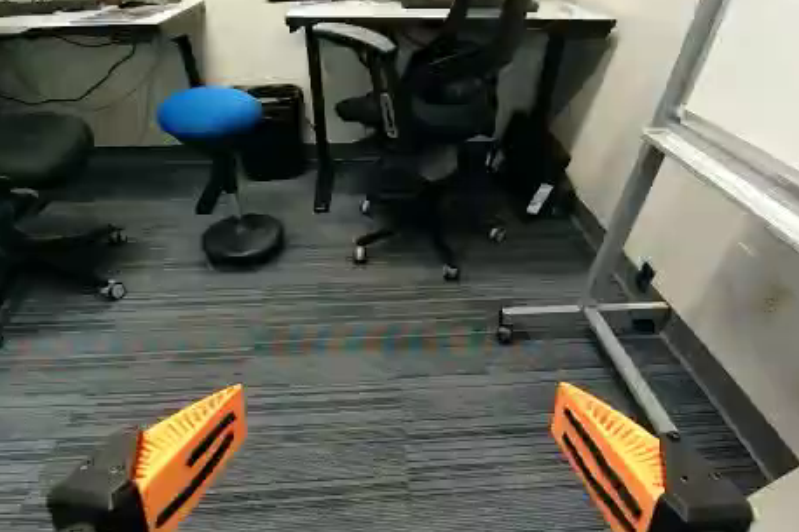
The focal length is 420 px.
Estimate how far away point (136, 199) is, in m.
2.015
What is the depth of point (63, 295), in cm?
148.7
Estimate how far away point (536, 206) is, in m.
1.878
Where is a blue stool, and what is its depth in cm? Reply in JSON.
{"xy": [211, 119], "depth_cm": 124.7}
